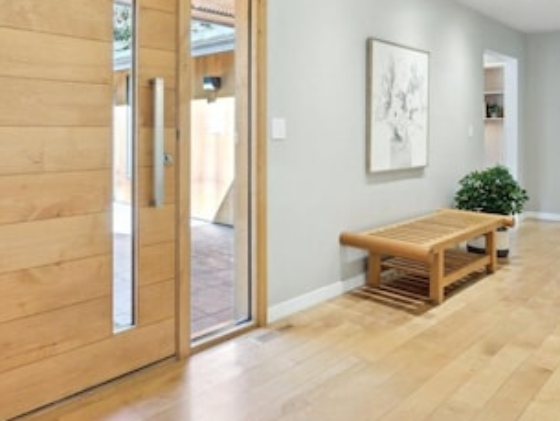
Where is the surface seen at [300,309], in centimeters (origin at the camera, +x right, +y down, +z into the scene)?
(10, 62, 346)

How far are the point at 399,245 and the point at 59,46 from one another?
101 inches

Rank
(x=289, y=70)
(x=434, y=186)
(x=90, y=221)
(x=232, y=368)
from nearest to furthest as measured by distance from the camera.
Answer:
(x=90, y=221) → (x=232, y=368) → (x=289, y=70) → (x=434, y=186)

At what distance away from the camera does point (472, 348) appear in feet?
9.99

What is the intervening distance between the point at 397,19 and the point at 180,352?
3.20 m

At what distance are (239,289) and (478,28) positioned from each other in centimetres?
437

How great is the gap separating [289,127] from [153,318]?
1.47m

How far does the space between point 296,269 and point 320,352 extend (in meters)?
0.69

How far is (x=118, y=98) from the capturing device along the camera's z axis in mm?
2273

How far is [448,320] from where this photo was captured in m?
3.45

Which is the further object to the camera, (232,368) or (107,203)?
(232,368)

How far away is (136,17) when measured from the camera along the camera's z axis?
2.25 metres

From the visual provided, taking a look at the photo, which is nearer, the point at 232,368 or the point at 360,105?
the point at 232,368

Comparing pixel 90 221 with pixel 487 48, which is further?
pixel 487 48

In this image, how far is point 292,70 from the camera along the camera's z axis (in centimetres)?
324

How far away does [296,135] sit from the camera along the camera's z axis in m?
3.33

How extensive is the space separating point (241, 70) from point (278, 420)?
188 centimetres

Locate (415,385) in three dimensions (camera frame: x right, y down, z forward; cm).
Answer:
(59, 78, 259)

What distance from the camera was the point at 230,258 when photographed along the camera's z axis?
4.86 metres

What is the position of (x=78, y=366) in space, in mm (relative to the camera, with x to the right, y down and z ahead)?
(-896, 680, 2189)

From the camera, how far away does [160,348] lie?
257 cm

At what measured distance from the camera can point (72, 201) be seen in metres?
2.08

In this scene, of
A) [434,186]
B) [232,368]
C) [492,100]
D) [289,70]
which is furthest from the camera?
[492,100]
